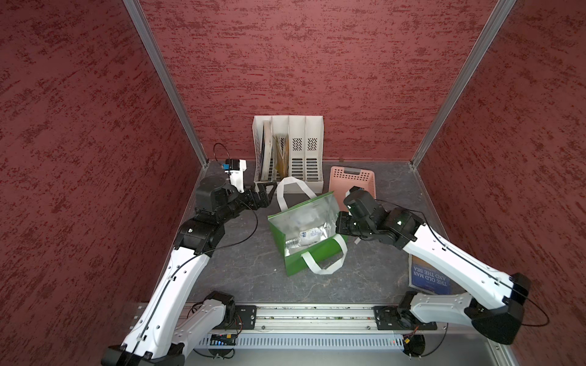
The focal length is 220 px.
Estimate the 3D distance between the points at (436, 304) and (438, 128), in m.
0.826
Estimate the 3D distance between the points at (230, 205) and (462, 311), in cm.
58.3
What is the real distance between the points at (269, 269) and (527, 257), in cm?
83.0
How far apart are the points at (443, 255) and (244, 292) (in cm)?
66.4
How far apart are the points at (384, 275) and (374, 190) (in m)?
0.358
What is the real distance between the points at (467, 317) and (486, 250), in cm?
44.8
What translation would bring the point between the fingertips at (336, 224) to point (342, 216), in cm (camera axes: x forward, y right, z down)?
-10.0, 0.1, -4.1
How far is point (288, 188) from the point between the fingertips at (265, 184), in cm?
11.4
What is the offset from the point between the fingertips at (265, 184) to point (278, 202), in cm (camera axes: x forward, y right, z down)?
8.7, 3.3, 6.6
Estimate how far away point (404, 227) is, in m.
0.476
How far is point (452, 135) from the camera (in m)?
0.978
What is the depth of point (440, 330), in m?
0.743
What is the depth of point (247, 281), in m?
0.834
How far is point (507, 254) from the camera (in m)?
0.724
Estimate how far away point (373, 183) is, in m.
1.035
